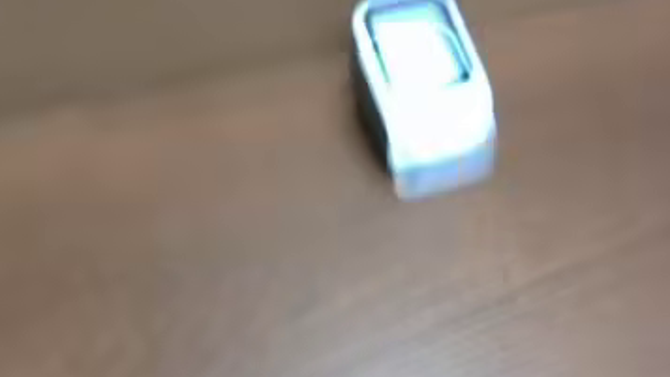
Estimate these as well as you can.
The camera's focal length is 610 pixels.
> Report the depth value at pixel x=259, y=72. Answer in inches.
The depth is 23.7 in.
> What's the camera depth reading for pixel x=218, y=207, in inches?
Pixel x=218, y=207 sits about 20.0 in away.
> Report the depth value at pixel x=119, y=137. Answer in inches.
The camera is 22.0 in from pixel x=119, y=137.
